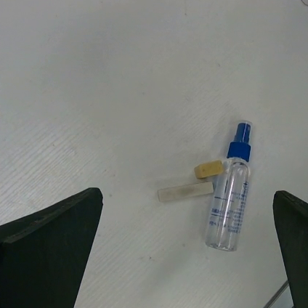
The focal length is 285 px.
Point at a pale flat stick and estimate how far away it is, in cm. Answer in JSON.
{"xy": [184, 192], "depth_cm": 27.5}
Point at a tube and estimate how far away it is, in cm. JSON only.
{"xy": [230, 202], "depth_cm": 27.5}
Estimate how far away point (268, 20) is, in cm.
33.3
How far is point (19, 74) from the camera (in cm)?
27.9
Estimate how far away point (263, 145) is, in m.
0.31
